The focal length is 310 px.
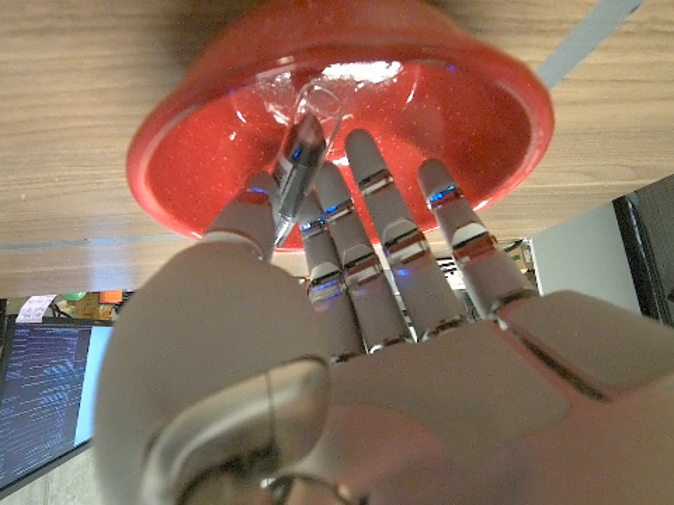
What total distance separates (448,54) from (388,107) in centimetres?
9.7

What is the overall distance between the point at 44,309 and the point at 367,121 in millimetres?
934

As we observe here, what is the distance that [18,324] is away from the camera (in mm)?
648

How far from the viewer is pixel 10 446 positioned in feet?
2.073

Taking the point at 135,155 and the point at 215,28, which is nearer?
the point at 135,155

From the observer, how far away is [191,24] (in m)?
0.115

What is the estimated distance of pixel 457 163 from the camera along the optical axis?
168 mm

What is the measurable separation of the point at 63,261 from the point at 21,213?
0.496 feet

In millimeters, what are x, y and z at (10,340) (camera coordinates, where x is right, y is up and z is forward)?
(-722, -178, 628)

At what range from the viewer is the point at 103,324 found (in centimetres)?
97.2

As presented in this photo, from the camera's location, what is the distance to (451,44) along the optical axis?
77 mm

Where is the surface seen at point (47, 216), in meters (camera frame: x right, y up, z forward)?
(-0.240, 0.027, 0.242)

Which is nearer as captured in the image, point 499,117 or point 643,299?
point 499,117

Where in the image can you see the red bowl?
[503, 118]

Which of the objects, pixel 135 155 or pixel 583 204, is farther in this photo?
pixel 583 204

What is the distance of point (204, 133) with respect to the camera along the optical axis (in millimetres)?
147

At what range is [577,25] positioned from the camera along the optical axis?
140 millimetres

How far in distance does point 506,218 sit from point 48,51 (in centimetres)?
40.9
